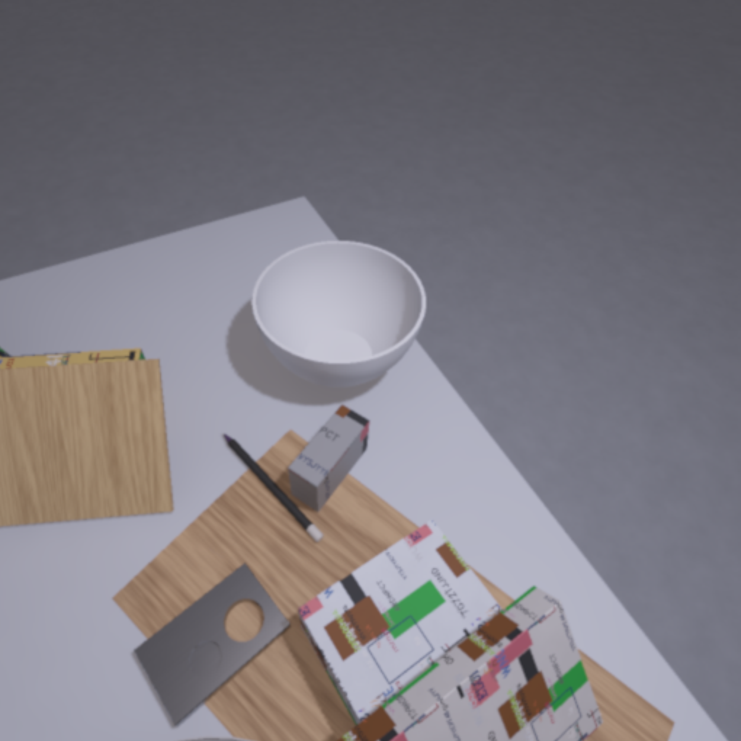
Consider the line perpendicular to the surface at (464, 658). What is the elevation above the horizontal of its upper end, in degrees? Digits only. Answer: 46
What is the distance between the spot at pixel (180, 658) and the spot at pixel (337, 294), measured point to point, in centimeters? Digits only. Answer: 36.7
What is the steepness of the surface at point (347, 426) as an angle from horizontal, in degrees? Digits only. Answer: 0
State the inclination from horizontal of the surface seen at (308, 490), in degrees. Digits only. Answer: 89
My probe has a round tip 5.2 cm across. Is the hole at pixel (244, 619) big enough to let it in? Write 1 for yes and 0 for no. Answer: 0
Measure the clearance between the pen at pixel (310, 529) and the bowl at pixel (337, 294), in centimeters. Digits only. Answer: 8.2
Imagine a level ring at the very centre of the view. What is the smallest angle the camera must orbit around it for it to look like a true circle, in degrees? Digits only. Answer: 38
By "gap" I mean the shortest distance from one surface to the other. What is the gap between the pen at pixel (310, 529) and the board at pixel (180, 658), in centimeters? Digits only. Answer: 5.3
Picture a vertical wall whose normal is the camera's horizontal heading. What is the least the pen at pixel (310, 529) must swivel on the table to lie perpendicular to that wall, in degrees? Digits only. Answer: 49
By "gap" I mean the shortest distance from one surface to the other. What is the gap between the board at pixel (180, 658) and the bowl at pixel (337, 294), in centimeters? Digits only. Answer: 16.3
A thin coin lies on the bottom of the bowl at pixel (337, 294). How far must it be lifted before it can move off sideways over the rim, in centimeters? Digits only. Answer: 8.7
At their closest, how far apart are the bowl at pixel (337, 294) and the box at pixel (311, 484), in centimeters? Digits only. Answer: 2.1
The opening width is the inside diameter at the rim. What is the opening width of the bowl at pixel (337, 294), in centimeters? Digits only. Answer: 15.6
